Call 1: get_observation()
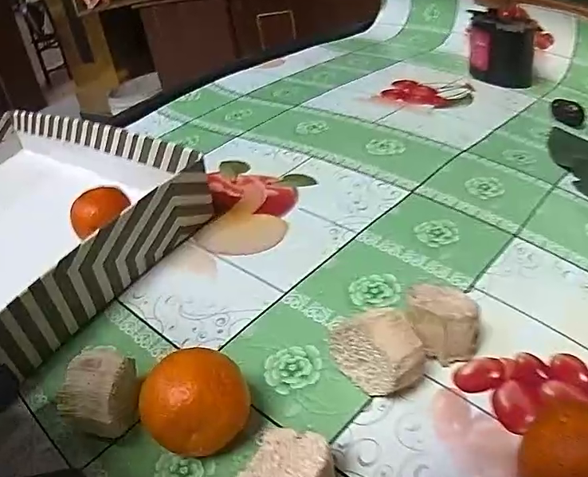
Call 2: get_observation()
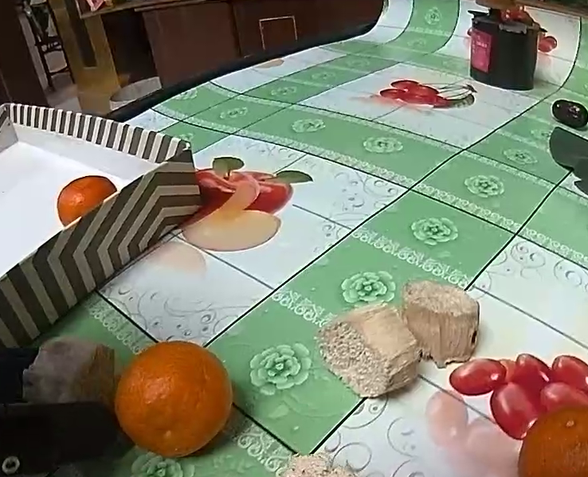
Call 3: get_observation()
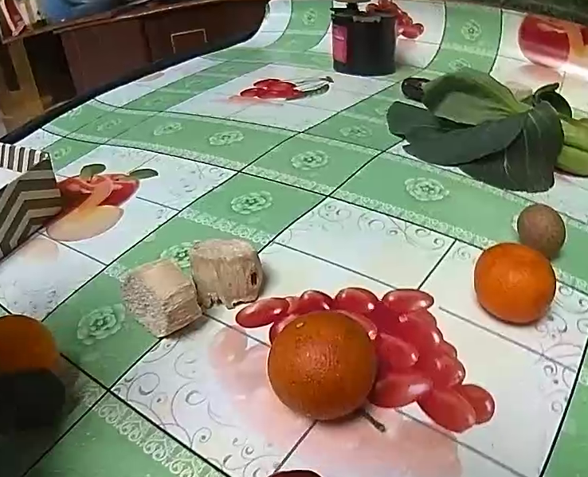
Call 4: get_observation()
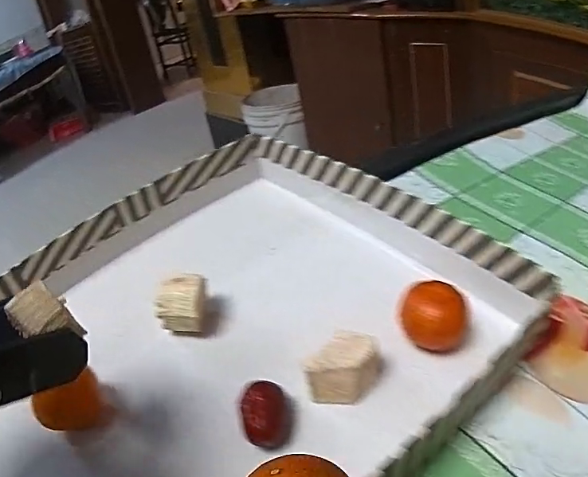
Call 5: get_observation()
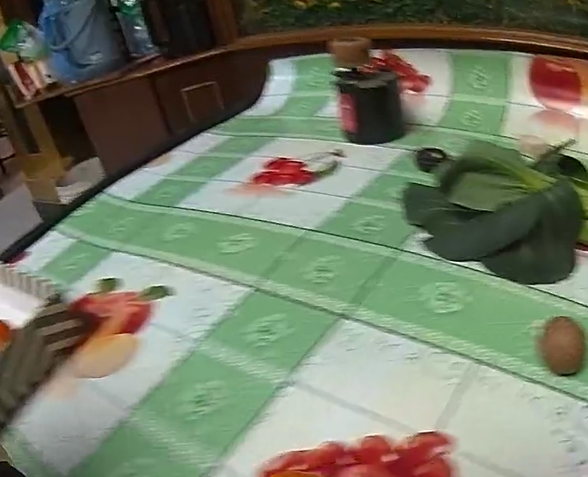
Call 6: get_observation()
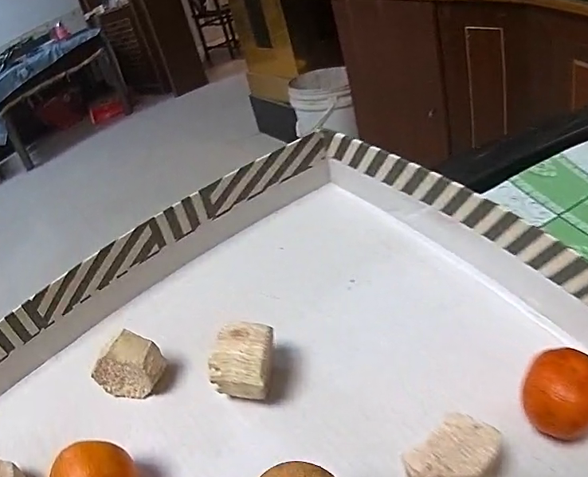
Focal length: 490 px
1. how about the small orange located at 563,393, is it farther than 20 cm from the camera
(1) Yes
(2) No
(2)
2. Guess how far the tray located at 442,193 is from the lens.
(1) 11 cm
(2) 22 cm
(2)
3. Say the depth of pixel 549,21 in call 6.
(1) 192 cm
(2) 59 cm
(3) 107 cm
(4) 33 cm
(3)
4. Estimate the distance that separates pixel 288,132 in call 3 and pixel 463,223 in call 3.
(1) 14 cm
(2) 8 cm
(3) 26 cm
(1)
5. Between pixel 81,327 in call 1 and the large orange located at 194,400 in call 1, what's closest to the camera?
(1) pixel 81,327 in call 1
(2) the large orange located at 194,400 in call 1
(2)
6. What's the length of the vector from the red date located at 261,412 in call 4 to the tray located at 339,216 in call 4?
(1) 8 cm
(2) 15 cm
(2)
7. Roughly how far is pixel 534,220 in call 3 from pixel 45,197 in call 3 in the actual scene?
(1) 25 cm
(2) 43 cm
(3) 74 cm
(1)
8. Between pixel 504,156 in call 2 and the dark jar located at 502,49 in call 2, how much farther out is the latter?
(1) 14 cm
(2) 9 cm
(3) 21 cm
(2)
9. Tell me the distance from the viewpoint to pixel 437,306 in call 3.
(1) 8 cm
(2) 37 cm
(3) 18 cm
(3)
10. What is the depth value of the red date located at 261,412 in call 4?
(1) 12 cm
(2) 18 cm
(2)
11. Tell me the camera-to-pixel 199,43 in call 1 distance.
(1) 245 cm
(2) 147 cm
(2)
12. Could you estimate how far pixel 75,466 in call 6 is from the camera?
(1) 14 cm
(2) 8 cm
(1)
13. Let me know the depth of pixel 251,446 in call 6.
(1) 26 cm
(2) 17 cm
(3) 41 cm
(2)
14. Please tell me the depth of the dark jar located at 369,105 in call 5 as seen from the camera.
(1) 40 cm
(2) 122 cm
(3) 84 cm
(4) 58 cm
(1)
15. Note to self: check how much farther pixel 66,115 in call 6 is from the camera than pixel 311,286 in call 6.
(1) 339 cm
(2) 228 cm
(1)
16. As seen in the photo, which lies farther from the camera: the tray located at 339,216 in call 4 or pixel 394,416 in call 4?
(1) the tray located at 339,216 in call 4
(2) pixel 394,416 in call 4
(1)
